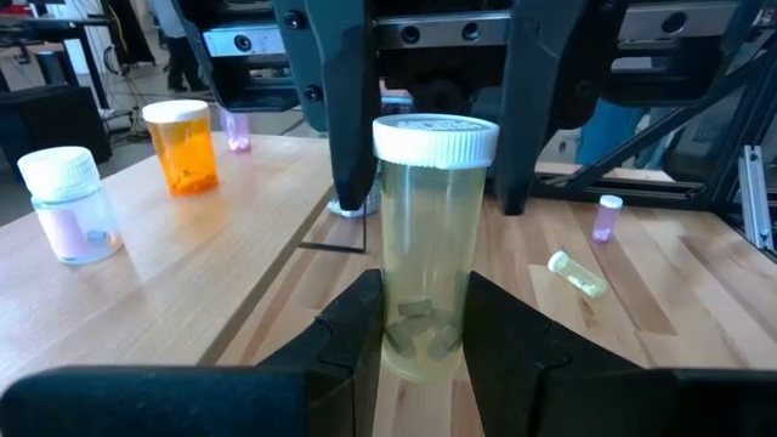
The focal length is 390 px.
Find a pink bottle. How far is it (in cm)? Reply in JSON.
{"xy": [611, 202], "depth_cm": 51.9}
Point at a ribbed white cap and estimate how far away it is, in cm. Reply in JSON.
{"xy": [421, 140], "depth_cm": 7.7}
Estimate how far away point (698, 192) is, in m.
0.625
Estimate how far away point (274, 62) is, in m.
0.137
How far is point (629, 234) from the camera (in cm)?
56.1
